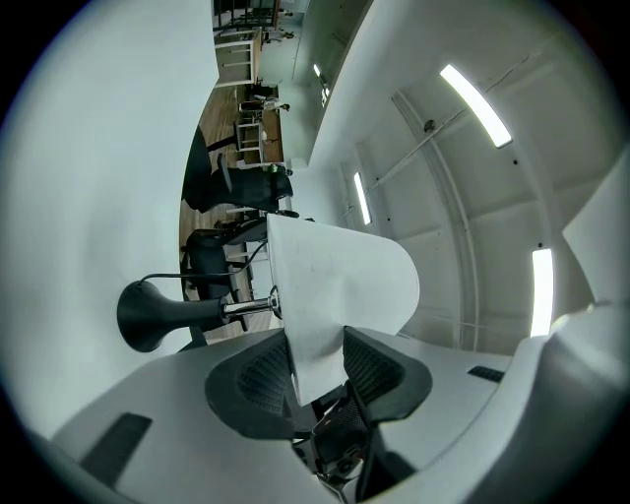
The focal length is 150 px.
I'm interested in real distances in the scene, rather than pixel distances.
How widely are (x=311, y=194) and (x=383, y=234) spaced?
88.94 inches

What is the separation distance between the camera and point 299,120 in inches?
151.64

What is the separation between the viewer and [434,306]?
2.261 meters

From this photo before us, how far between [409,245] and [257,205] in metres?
2.894

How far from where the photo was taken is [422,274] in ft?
8.221

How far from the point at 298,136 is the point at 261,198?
4.306 meters

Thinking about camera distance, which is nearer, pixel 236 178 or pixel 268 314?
pixel 236 178

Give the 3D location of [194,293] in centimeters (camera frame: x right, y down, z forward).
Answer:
(-122.1, 40.0, 121.0)

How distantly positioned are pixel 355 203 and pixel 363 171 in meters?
0.841

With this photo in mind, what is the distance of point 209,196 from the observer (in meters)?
0.873

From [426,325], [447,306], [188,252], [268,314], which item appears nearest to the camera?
[188,252]

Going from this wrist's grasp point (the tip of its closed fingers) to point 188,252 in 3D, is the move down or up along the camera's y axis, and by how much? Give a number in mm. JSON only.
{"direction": "up", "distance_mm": 61}

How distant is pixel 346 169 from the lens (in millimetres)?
3982

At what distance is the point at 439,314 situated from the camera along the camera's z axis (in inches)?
84.57

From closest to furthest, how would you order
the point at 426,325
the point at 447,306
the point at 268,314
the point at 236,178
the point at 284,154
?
the point at 236,178 < the point at 268,314 < the point at 447,306 < the point at 426,325 < the point at 284,154

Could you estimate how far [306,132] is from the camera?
3946 millimetres

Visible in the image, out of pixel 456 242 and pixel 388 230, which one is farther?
pixel 388 230

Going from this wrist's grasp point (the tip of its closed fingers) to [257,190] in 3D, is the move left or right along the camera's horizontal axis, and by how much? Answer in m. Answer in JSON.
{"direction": "left", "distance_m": 0.476}

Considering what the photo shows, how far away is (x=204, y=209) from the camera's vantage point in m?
0.897

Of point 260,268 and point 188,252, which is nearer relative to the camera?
point 188,252

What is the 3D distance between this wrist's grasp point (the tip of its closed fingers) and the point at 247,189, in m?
1.197

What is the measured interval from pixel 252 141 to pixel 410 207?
4753mm

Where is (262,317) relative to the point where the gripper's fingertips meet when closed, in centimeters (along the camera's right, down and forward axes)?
(-64.9, 69.5, 149.8)

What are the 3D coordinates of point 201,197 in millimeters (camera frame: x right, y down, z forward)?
(-814, -397, 856)

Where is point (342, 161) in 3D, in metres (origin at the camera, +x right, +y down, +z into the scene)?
(0.751, -2.778, 4.053)

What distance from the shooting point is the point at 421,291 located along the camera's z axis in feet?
8.366

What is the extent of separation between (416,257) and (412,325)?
5.007ft
